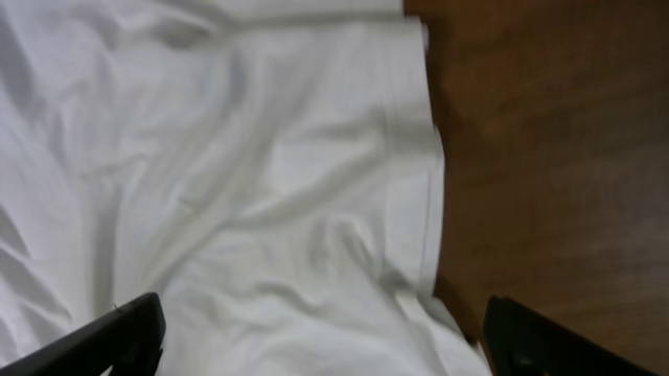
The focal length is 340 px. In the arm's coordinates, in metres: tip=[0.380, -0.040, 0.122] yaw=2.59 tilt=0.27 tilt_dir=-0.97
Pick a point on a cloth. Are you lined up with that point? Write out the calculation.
Cloth: pixel (222, 160)
Going straight down, the gripper lands at: (383, 177)
Offset right in the picture: about -0.116 m
Offset up in the picture: about 0.004 m
Picture right, in the arm's axes = (cos(yaw), sin(yaw)) = (cos(2.59), sin(2.59)) = (-0.852, 0.524)
Picture up, in the arm's axes = (-sin(yaw), cos(yaw)) = (-0.524, -0.852)
Move = offset right * picture right + offset up * picture up = -0.116 * (-0.852, 0.524) + 0.004 * (-0.524, -0.852) = (0.097, -0.064) m
Target = tip + move = (0.380, -0.040) + (0.097, -0.064) = (0.477, -0.104) m
Distance to move = sqrt(0.097^2 + (-0.064)^2) = 0.116 m
Lined up (within 0.02 m)? 0.116 >= 0.02, so no
